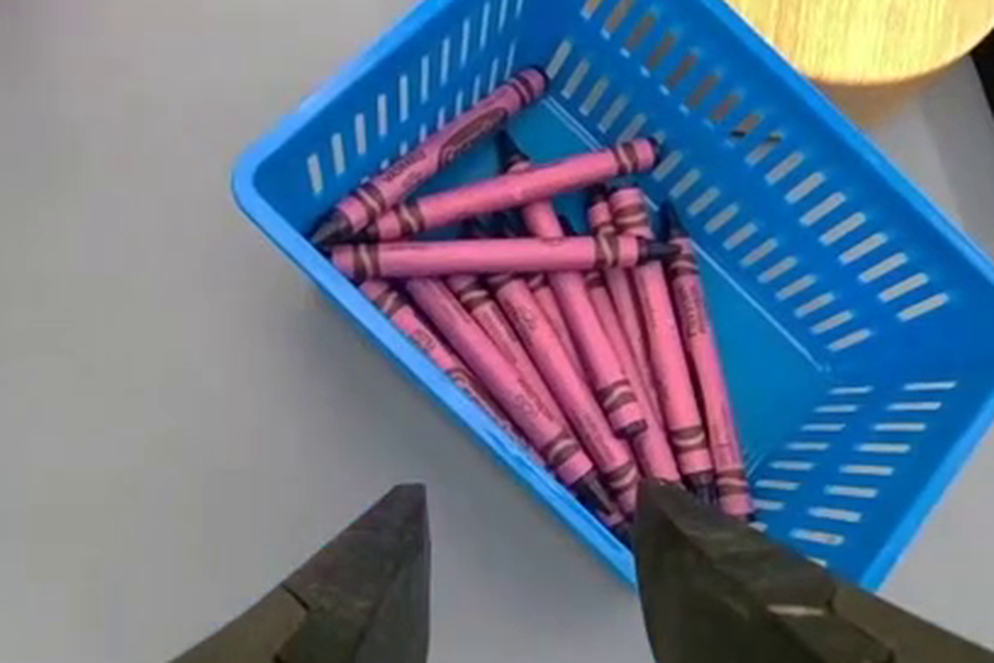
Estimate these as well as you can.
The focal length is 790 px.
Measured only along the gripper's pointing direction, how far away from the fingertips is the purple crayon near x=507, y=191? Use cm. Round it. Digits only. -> 11
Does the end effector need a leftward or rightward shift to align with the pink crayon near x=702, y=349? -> right
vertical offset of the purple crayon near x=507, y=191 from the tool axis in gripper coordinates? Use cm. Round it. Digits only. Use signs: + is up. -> 3
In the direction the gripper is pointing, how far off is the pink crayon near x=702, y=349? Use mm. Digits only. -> 105
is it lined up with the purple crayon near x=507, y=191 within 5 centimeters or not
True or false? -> true
